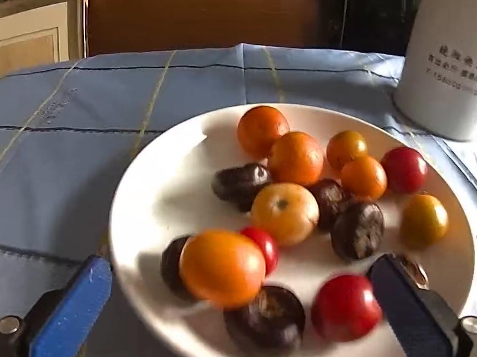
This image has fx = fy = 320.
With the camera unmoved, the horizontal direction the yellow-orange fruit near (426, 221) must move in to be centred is left.
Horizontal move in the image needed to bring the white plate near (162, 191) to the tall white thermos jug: right.
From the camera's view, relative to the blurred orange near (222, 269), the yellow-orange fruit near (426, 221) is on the right.
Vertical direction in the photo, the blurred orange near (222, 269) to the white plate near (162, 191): up.
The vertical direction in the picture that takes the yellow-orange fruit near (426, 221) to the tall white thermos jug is up.
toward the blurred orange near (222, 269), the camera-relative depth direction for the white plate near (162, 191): closer
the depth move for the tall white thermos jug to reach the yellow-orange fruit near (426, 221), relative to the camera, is closer
